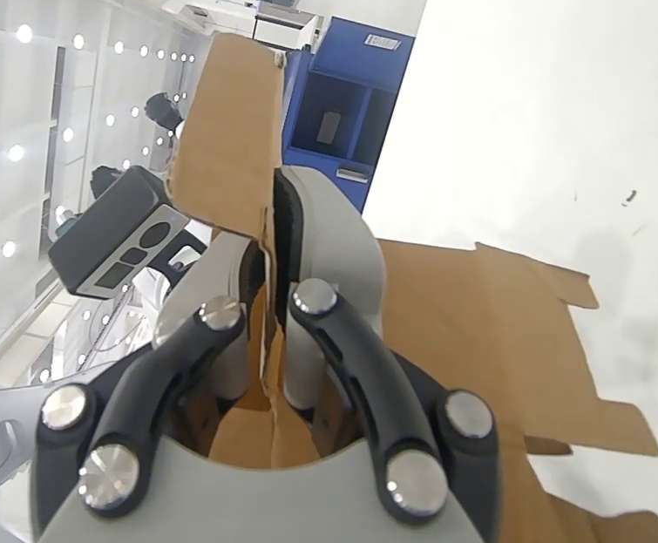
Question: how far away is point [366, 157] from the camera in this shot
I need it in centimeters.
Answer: 139.0

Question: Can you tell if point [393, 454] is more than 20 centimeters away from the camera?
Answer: no

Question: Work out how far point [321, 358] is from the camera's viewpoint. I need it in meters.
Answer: 0.089

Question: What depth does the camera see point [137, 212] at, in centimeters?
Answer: 18.5

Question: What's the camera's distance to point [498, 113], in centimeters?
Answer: 43.5

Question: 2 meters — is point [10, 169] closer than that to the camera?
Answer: no

